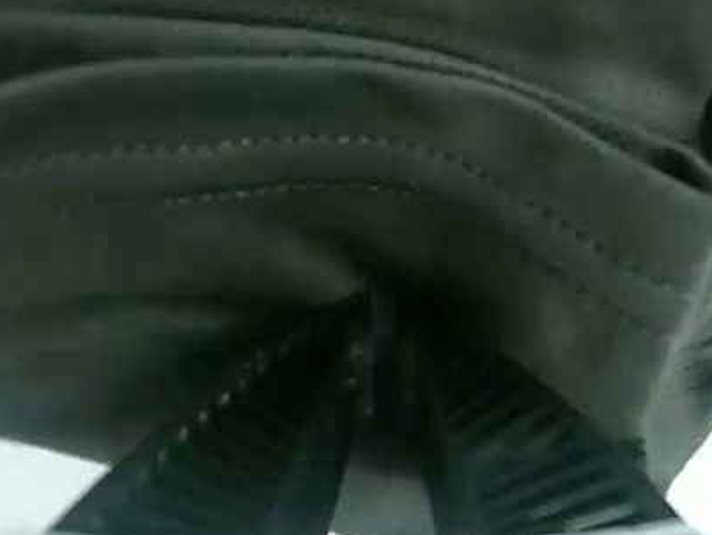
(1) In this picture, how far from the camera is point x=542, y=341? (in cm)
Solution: I'd estimate 12.1 cm.
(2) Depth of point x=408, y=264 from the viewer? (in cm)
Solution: 12.3 cm, roughly.
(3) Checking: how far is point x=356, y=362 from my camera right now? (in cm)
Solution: It's 11.9 cm away.
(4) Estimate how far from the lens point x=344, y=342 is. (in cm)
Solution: Estimated at 11.9 cm.
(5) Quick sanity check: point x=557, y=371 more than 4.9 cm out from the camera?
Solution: Yes
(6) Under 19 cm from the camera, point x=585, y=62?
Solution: Yes
